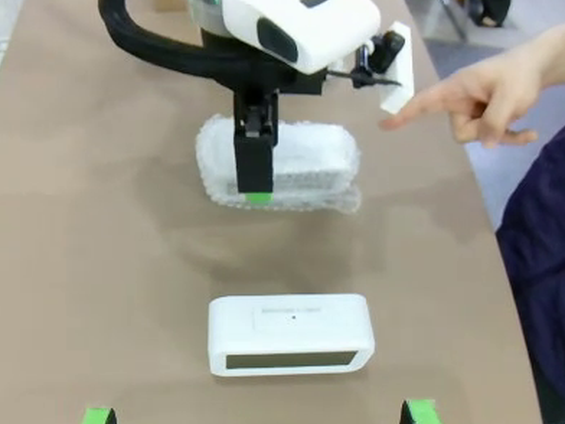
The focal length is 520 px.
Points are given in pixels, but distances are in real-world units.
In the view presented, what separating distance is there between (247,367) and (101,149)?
305 mm

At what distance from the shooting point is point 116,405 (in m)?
0.42

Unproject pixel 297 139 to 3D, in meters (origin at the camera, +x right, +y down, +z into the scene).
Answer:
(0.015, -0.069, 0.497)

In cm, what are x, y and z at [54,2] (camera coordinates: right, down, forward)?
(-34.6, -33.5, 72.1)

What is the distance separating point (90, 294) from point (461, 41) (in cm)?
222.8

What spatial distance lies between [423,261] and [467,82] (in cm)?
18.8

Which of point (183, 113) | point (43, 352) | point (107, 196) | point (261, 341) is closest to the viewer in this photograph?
point (261, 341)

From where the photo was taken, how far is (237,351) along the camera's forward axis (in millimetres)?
393

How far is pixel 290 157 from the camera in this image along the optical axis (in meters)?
0.49

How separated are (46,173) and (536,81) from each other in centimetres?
52.4

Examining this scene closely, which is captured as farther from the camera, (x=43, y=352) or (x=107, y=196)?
(x=107, y=196)

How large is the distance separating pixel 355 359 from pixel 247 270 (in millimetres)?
143

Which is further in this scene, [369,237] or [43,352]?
[369,237]

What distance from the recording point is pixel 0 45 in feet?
2.81

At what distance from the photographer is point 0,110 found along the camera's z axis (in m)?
0.59

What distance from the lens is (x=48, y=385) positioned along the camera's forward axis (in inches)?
16.65

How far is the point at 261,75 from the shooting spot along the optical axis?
1.139 feet

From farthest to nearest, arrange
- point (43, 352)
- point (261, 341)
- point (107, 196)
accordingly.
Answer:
1. point (107, 196)
2. point (43, 352)
3. point (261, 341)

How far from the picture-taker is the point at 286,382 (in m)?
0.45

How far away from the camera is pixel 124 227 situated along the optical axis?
0.52m

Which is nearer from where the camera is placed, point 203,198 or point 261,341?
point 261,341

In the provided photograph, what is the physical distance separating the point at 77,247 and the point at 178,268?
0.11 m

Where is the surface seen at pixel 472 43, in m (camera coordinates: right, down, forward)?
(0.878, -0.790, 2.258)
